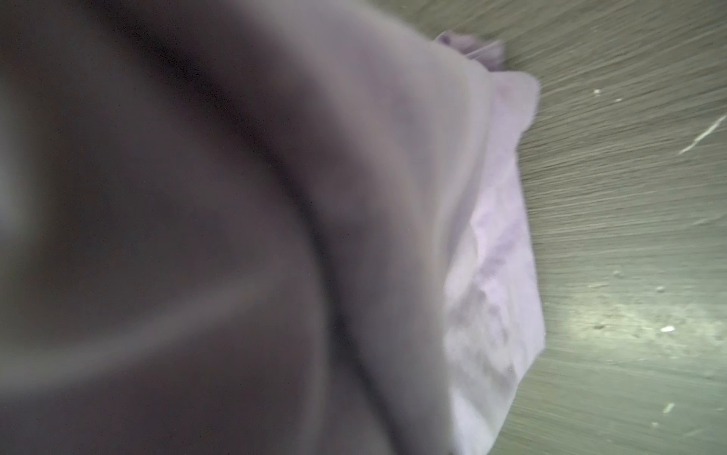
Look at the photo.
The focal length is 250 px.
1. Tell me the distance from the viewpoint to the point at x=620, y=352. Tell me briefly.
In this image, the depth of the point at x=620, y=352 is roughly 0.186 meters.
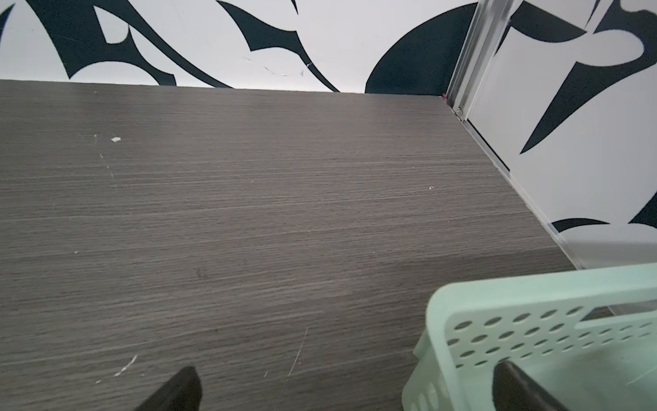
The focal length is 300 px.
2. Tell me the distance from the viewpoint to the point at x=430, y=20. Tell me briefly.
In this image, the depth of the point at x=430, y=20 is roughly 0.398 meters.
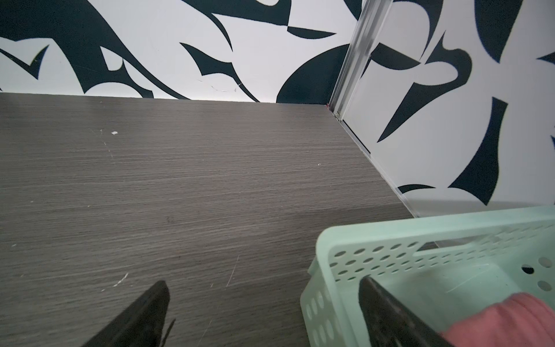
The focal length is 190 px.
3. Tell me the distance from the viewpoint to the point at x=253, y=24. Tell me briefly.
In this image, the depth of the point at x=253, y=24 is roughly 0.349 meters.
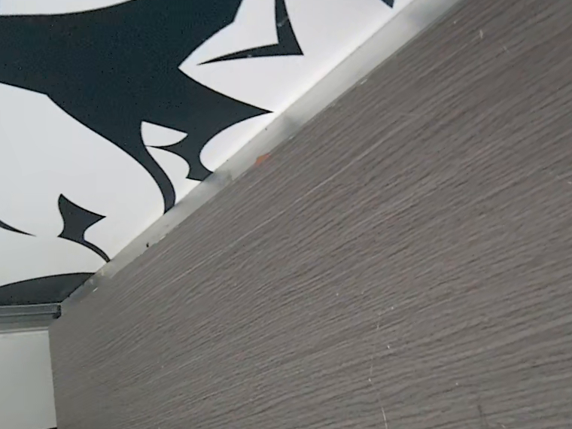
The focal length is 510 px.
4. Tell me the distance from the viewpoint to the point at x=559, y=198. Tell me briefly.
In this image, the depth of the point at x=559, y=198 is roughly 0.211 meters.
